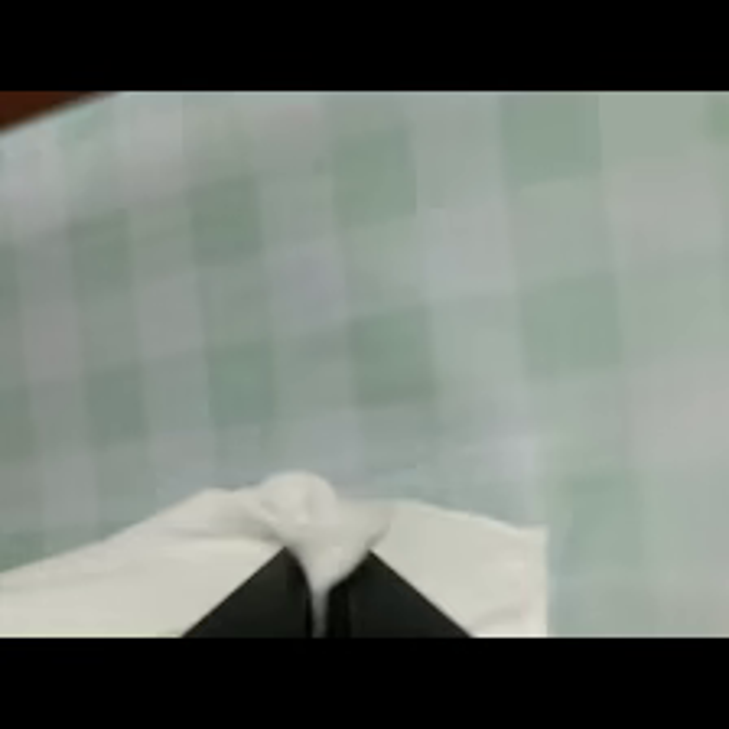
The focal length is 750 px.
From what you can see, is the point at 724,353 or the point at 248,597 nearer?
the point at 248,597

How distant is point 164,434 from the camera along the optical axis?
0.384 m

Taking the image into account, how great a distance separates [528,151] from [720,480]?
15.7cm

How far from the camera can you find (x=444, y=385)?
0.332 meters

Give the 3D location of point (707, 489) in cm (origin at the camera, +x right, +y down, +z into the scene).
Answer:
(15.5, 3.3, 29.6)

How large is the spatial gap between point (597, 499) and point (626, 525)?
1.5cm

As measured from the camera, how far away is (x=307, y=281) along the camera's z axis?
35.3 centimetres

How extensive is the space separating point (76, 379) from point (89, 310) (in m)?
0.038

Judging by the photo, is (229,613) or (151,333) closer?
(229,613)

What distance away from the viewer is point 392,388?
34.0cm

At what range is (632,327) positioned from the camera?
0.306m

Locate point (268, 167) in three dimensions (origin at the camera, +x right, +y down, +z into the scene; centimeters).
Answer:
(-2.3, -11.6, 36.1)

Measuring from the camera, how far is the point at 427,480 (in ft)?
1.107

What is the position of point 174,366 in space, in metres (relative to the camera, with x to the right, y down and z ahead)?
(-0.072, -0.021, 0.380)

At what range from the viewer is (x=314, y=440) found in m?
0.355

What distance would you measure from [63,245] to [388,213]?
178 mm

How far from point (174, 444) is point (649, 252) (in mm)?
237

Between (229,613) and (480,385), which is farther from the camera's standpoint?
(480,385)

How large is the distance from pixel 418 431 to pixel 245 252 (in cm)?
12.1

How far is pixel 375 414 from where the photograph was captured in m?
0.343

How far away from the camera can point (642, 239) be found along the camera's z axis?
30.5 centimetres
